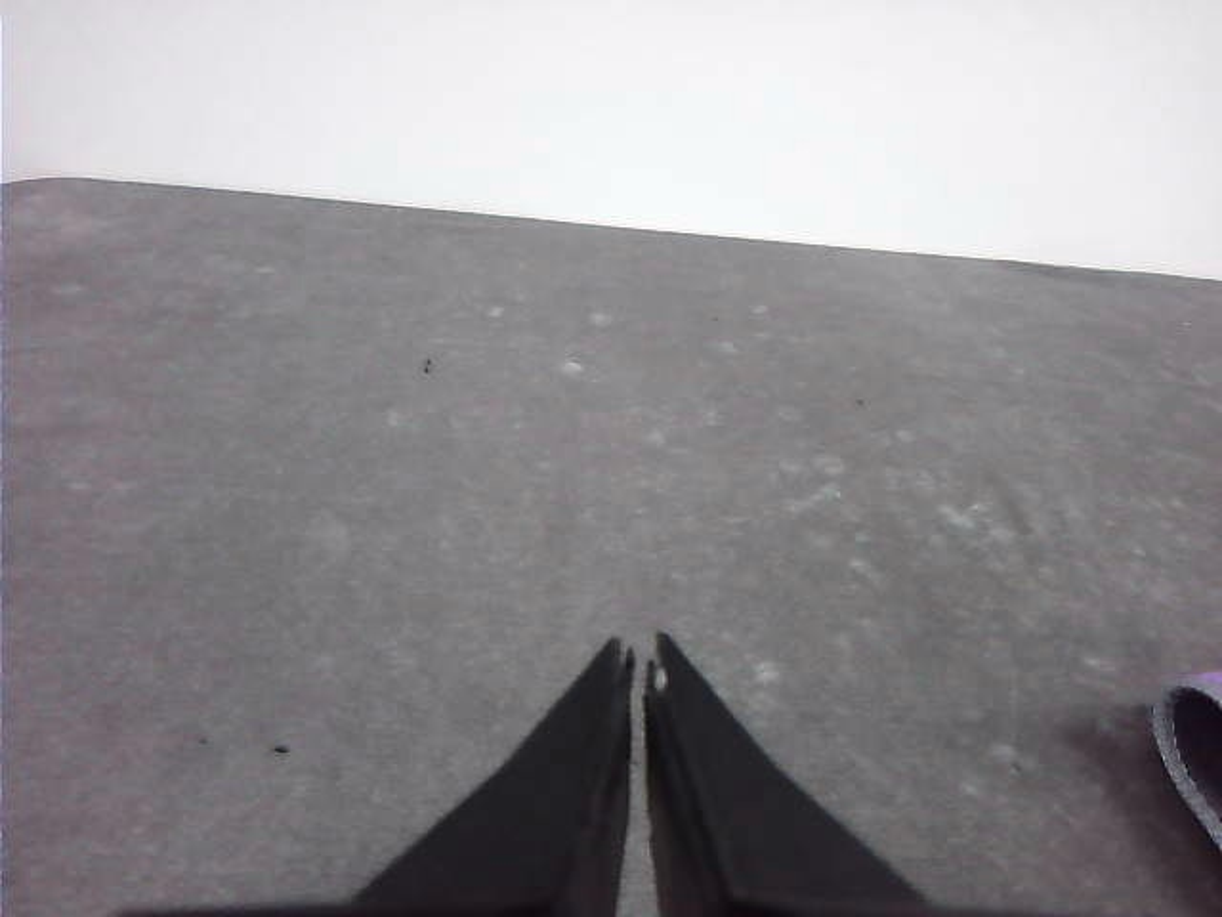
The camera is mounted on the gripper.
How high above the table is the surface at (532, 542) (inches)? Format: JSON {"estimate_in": 0.0}
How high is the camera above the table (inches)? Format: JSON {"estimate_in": 8.3}
